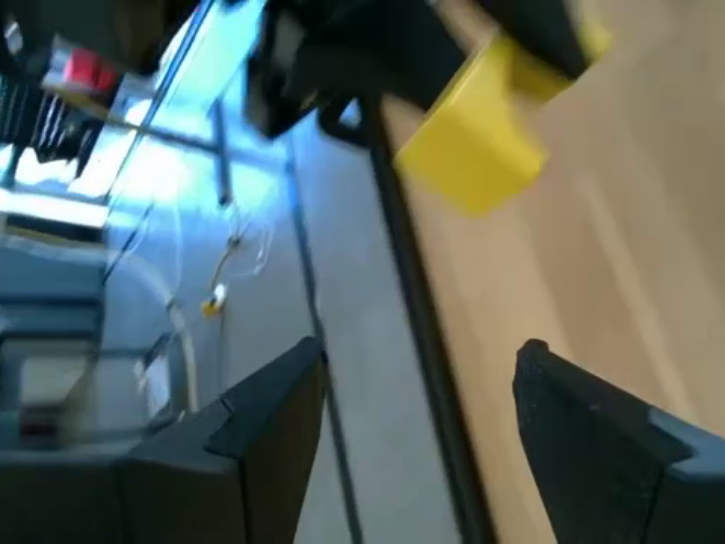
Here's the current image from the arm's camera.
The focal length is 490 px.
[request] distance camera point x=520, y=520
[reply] 336 millimetres
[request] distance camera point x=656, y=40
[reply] 302 millimetres
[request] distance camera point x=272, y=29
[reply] 171 millimetres
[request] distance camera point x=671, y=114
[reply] 290 millimetres
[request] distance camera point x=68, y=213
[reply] 3034 millimetres
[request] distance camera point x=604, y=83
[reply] 326 millimetres
